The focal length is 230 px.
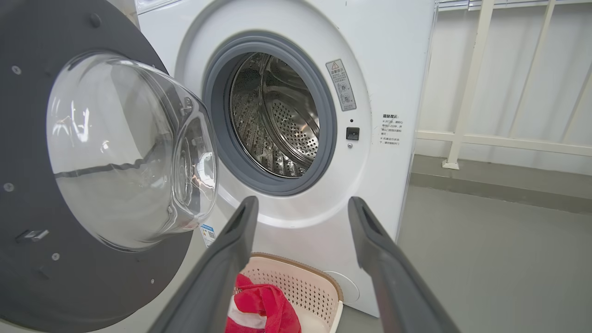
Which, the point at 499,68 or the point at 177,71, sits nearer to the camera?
the point at 177,71

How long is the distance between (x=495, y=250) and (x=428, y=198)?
0.347m

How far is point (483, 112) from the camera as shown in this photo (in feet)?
3.518

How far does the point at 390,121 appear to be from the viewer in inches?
13.60

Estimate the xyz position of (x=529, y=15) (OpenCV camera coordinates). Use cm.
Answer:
(97.2, -70.0, 85.5)

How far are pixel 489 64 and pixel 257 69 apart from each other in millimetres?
1051

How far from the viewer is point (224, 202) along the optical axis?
637 mm

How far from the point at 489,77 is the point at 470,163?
427mm

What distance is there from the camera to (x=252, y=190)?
58.4 centimetres

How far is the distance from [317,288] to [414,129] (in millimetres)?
420

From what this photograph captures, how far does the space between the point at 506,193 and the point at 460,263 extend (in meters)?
0.534

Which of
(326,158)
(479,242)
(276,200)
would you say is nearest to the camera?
(326,158)

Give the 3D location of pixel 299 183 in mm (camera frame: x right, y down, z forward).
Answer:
(11, -4, 499)

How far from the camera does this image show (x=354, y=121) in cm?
38.9

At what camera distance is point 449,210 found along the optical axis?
0.967 metres

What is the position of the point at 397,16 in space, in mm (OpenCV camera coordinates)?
(134, -219, 286)

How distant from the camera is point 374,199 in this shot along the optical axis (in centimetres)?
41.2

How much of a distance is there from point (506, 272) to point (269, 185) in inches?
30.41

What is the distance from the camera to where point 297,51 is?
38.4 cm

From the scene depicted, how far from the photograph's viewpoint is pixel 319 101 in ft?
1.313

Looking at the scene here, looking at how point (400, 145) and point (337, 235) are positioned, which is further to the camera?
point (337, 235)

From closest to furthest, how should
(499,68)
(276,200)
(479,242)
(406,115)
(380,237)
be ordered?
1. (380,237)
2. (406,115)
3. (276,200)
4. (479,242)
5. (499,68)

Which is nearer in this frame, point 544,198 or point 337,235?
point 337,235
